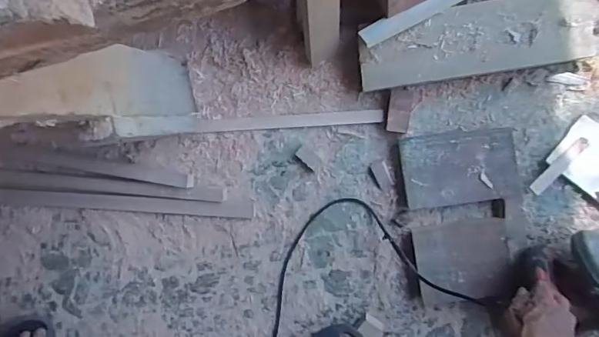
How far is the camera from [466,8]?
0.79m

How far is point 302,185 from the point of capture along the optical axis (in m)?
0.93

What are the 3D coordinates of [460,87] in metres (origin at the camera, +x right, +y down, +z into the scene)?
(0.297, -0.150, 0.851)

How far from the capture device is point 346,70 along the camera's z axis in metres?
0.86

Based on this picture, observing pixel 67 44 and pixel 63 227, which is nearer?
pixel 67 44

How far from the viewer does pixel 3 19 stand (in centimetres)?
23.1

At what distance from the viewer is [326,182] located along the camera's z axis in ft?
3.01

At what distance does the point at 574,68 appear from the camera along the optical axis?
2.634 ft

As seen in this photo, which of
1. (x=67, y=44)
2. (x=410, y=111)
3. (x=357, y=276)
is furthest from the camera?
(x=357, y=276)

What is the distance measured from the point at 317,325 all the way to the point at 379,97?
483 millimetres

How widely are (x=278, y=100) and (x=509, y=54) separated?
0.42 meters

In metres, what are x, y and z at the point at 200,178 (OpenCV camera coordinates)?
(-0.206, 0.022, 0.959)

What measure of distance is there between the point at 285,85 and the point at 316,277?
1.297ft

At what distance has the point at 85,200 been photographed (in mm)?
1001

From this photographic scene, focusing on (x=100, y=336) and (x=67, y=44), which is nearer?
(x=67, y=44)

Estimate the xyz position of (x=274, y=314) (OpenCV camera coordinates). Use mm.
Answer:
(-52, 306, 965)

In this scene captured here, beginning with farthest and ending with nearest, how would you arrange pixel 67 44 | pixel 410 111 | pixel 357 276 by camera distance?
pixel 357 276 → pixel 410 111 → pixel 67 44

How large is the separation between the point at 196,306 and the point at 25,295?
409mm

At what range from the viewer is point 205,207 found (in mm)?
986

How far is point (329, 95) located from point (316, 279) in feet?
1.24

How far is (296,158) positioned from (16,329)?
68.2 centimetres

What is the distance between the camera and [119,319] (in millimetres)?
1021

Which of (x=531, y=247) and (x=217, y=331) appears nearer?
(x=531, y=247)
